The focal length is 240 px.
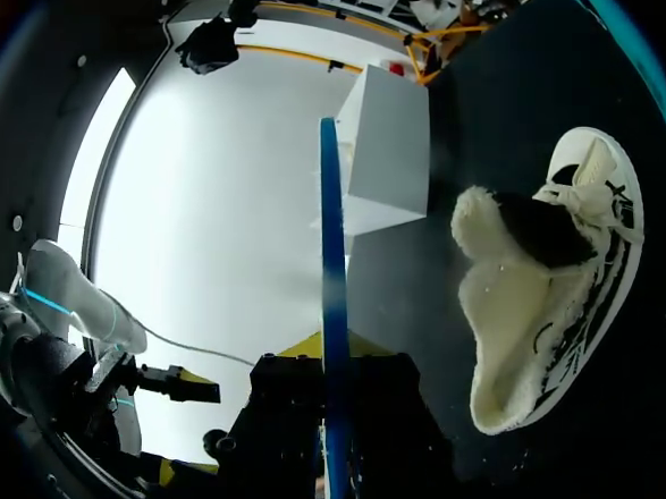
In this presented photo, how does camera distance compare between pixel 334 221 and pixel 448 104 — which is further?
pixel 448 104

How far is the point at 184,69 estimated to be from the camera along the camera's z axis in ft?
4.372

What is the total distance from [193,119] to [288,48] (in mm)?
1063

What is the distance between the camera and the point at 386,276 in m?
0.477

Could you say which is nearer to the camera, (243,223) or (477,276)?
(477,276)

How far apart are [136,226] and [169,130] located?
29.94 inches

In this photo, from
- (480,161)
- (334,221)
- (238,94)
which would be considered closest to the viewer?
(334,221)

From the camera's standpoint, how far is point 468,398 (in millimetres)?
205

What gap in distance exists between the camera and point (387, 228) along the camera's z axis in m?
0.507

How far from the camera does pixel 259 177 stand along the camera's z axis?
152.6cm

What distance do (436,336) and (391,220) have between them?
233mm

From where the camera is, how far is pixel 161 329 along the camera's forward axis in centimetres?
137.1

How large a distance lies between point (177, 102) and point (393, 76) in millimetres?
1875

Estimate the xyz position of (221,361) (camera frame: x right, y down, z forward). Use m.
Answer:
(-0.806, 0.806, 1.469)

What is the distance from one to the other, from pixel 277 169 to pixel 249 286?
0.814m

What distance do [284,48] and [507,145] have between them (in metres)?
2.257

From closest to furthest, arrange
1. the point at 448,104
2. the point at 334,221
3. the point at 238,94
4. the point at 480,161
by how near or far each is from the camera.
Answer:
the point at 334,221 < the point at 480,161 < the point at 448,104 < the point at 238,94

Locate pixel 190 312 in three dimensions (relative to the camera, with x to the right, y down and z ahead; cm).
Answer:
(-100.6, 44.2, 143.4)

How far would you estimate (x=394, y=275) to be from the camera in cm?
44.7

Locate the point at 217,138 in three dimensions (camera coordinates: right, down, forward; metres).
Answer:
(-0.832, -0.789, 1.447)

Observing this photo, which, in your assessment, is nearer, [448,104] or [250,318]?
[448,104]

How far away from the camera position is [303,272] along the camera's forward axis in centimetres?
161.0

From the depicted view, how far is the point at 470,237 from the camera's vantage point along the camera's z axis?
4.91 inches
